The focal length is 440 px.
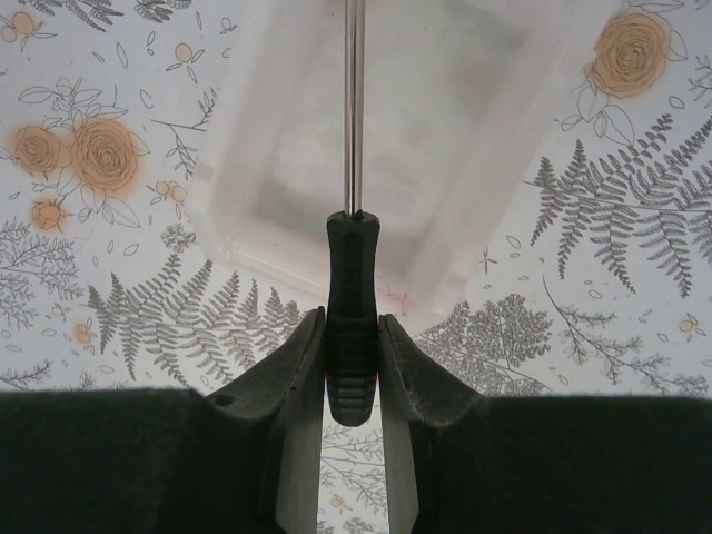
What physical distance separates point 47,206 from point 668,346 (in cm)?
39.2

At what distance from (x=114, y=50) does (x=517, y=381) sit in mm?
308

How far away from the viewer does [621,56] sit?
8.65 inches

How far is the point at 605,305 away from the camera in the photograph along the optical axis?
0.852 ft

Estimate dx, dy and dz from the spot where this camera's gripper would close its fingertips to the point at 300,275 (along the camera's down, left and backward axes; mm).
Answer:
(-14, 27, -74)

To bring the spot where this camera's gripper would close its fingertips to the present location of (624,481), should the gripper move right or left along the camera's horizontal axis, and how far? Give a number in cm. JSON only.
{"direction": "right", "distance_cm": 2.0}

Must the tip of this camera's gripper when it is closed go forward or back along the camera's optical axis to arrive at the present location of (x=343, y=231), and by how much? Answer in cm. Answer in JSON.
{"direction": "back", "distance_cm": 2.0}

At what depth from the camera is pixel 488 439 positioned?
0.04 metres

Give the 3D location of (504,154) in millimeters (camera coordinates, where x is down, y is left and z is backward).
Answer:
(-61, -80, -238)

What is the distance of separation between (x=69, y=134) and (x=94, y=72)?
1.55 inches

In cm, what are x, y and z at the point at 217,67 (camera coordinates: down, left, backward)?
(-10.8, 7.7, -23.7)

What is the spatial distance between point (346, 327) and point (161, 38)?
0.657 ft

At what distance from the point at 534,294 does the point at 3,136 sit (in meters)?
0.33

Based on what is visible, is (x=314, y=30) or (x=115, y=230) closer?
(x=314, y=30)

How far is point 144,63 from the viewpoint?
0.24 metres

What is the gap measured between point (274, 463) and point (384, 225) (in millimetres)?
201

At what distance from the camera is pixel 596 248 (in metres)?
0.25

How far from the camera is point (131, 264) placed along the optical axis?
0.28 metres

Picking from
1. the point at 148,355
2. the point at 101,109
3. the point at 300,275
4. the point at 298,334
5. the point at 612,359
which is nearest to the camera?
the point at 298,334

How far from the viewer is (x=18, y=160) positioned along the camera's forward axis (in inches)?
10.31

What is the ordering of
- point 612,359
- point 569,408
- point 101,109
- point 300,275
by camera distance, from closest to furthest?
1. point 569,408
2. point 300,275
3. point 101,109
4. point 612,359

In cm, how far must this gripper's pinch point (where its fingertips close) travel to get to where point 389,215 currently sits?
11.6

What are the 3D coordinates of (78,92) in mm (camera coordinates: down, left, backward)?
(-98, 160, -247)

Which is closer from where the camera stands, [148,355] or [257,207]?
[257,207]

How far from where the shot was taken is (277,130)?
0.24 meters

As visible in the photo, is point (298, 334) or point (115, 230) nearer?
point (298, 334)

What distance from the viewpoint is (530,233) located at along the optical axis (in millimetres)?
250
